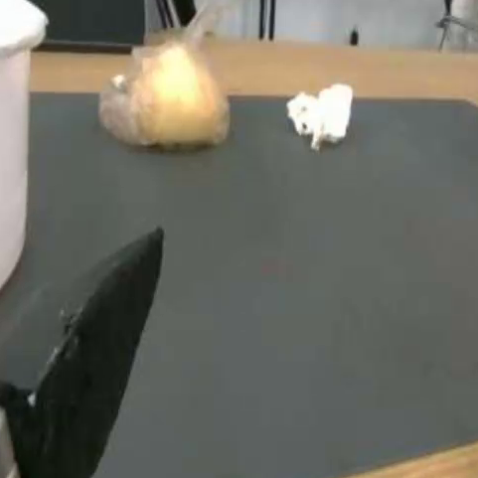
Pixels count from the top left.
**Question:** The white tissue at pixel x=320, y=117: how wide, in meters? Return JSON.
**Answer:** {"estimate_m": 0.05}

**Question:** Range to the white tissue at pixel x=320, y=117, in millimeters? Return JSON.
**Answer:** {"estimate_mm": 433}

